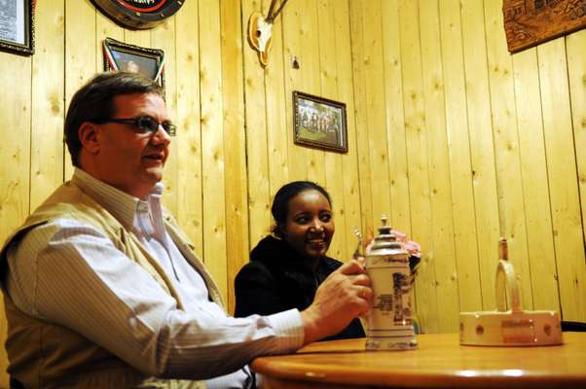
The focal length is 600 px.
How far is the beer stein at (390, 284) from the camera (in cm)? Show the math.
Endpoints: (385, 217), (386, 350)
Actual span ~ 28.8 cm
Apparent span = sqrt((386 - 385)**2 + (350 - 217)**2) = 133 px
Distance from the camera = focal length * actual span / apparent span = 600 * 28.8 / 133 = 129.9 cm
